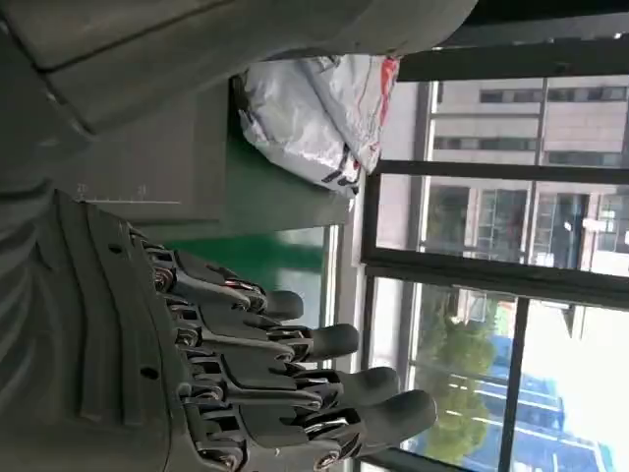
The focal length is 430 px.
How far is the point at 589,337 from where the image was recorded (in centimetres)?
221.0

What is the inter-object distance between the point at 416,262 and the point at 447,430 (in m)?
1.053

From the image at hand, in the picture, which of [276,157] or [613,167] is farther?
[613,167]

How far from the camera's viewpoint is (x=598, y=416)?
2182 millimetres

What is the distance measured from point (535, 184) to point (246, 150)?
7.619 feet

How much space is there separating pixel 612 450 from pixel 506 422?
1.753ft

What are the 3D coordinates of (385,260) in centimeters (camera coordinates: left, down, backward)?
(-46.1, 15.5, -272.3)

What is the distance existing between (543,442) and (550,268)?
3.215 feet

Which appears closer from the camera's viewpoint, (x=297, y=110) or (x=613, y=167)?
(x=297, y=110)

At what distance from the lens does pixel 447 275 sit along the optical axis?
2541 millimetres

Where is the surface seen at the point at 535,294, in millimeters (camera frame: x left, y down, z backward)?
(-1240, 329, -2313)

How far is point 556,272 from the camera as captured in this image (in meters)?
2.279

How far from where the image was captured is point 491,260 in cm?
246.0

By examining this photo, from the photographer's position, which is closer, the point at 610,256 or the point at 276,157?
the point at 276,157

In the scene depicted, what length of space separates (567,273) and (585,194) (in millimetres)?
448

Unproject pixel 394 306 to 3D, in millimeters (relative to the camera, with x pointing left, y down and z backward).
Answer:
(-519, 454, -2725)

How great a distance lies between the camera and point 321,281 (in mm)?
829

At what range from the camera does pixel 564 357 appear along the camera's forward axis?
2.261 m

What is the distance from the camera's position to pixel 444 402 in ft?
8.437

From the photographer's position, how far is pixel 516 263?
2395 mm

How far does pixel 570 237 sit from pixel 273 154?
2315 millimetres
